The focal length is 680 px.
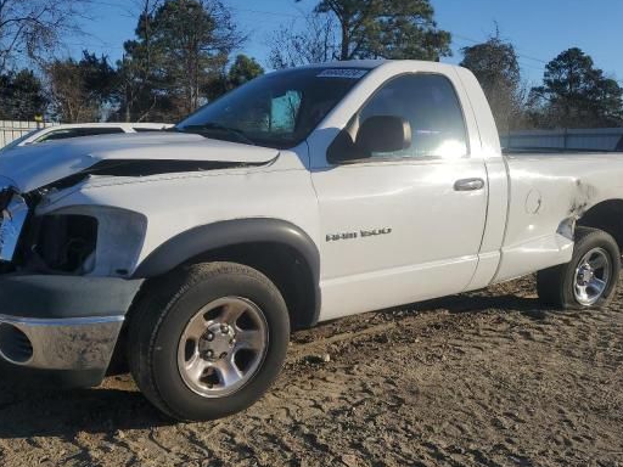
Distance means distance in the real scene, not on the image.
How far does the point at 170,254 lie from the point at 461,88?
2.57 metres

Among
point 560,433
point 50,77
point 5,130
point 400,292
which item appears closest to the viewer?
point 560,433

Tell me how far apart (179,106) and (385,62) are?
2511 centimetres

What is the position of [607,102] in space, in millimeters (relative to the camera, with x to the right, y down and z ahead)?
(19407, -8562, 44820)

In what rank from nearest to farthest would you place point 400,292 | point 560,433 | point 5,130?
1. point 560,433
2. point 400,292
3. point 5,130

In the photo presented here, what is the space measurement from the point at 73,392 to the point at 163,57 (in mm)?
25816

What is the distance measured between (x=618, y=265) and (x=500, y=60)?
94.5 feet

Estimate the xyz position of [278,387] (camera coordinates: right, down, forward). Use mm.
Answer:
(-197, 908, 3992)

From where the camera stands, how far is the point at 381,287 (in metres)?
4.09

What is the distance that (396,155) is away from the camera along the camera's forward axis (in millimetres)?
4173

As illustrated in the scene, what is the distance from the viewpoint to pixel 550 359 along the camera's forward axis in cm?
453

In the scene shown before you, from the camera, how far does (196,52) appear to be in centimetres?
2562

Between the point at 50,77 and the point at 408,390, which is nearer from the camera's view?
the point at 408,390

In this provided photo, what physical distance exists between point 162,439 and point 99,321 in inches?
26.9

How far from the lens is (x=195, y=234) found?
3.22 m

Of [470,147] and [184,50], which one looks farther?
[184,50]

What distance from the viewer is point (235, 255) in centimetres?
364

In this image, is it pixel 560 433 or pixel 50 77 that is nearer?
pixel 560 433

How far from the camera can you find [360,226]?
3873mm

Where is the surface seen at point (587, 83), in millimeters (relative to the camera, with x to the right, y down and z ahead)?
(18470, -10065, 45868)

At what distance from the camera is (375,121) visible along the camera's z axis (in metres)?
3.84

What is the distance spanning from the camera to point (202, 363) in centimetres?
342

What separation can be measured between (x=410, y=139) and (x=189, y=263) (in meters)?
1.47
